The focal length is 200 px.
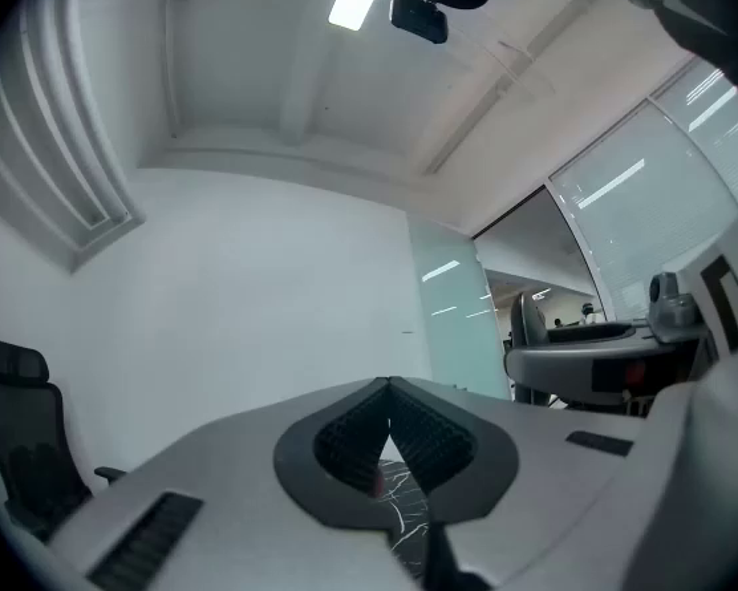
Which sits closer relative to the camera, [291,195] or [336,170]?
[291,195]

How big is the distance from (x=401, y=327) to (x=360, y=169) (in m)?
1.569

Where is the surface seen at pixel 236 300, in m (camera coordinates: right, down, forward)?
(-0.693, 0.034, 0.965)

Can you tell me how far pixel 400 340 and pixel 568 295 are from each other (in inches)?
172.63

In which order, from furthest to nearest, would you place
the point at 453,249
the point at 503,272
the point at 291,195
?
1. the point at 503,272
2. the point at 453,249
3. the point at 291,195

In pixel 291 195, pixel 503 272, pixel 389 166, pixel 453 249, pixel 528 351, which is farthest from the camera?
pixel 503 272

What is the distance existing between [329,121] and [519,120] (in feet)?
6.598

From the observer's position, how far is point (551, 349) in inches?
3.60

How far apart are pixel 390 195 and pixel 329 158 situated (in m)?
0.704

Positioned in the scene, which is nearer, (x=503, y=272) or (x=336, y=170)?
(x=336, y=170)

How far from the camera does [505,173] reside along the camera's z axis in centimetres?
162.7

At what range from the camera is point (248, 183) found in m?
1.158

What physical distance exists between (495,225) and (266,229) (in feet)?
6.975

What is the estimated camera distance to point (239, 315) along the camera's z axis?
3.126 feet

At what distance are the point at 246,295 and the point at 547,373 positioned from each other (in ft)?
3.864

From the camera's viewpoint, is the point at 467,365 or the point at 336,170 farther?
the point at 336,170

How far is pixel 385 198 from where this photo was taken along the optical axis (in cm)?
184.8

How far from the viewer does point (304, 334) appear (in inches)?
41.49

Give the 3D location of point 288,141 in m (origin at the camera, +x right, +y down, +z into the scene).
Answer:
(-0.774, -1.403, 1.508)

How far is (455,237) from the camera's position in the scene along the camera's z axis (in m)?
1.659

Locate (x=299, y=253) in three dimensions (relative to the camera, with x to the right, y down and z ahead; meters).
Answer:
(-0.422, -0.252, 1.168)

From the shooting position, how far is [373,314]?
4.051 ft

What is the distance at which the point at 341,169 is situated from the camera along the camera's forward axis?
5.562 ft
